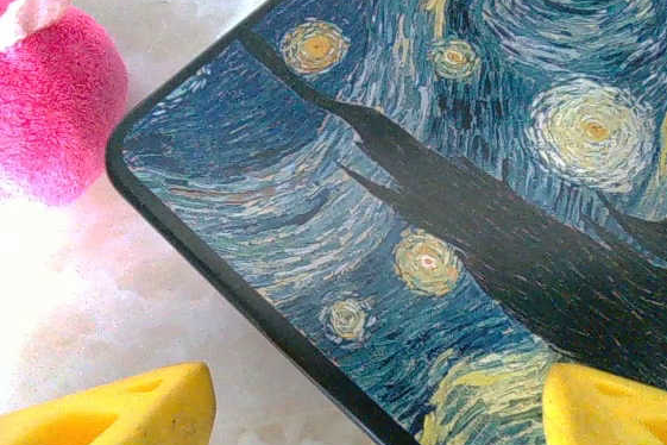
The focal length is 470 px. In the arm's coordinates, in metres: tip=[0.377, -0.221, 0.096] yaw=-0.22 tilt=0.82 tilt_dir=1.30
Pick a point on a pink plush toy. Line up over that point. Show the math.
Pink plush toy: pixel (62, 66)
Where the gripper would land: (376, 388)
Offset right in the picture ≈ -0.102 m
Offset up in the picture ≈ 0.099 m
Picture right, in the arm's axes = (cos(yaw), sin(yaw)) = (cos(-0.22), sin(-0.22)) = (0.976, -0.218)
Picture up, in the arm's axes = (-sin(yaw), cos(yaw)) = (0.218, 0.976)
Move = offset right × picture right + offset up × picture up = -0.102 × (0.976, -0.218) + 0.099 × (0.218, 0.976) = (-0.078, 0.119) m
New position = tip + move = (0.377, -0.221) + (-0.078, 0.119) = (0.299, -0.102) m
Length of the move = √((-0.078)² + 0.119²) = 0.142 m
Lined up to begin with (within 0.02 m)? 0.142 ≥ 0.02, so no
